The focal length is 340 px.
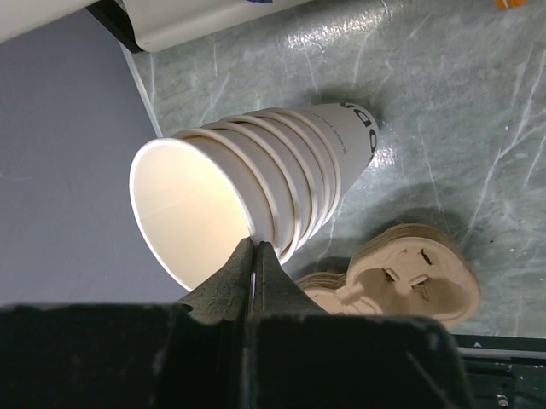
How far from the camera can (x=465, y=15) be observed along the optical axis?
0.259 m

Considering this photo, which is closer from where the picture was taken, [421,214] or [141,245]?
[421,214]

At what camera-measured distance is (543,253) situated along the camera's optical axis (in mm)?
321

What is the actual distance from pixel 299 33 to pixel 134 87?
0.212m

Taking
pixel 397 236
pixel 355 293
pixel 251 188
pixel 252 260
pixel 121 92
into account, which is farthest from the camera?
pixel 121 92

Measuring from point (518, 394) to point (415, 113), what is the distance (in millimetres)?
370

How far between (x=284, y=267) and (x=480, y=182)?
238 millimetres

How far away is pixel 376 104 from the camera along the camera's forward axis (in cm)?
30.8

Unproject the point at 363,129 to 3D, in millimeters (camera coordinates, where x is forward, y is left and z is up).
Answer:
(252, -70, 59)

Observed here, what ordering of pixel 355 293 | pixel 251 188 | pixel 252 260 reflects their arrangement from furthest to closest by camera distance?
pixel 355 293
pixel 251 188
pixel 252 260

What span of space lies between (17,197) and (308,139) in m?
0.257

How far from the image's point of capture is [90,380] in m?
0.030

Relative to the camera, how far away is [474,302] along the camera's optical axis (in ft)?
0.963

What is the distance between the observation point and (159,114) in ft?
1.268

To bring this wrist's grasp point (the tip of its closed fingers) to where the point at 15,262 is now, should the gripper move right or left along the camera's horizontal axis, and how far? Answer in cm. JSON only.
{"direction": "left", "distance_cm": 20.8}

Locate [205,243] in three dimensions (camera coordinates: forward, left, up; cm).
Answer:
(20.0, 4.0, -2.2)

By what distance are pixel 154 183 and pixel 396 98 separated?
22.9cm

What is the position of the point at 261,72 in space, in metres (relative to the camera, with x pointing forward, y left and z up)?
(0.328, 0.010, 0.133)

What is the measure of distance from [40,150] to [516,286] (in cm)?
48.7

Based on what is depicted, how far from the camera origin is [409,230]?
0.978 ft

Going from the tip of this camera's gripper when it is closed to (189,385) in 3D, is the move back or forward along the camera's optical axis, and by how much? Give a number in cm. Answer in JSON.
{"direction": "back", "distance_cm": 10.5}

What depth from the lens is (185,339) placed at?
4.0 cm

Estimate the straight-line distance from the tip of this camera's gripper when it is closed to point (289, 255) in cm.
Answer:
3.0

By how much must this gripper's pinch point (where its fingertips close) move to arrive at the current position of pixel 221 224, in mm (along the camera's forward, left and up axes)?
(55, 25, 7)

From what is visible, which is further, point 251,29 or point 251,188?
point 251,29

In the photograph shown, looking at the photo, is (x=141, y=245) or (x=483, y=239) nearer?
(x=483, y=239)

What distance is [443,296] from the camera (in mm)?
321
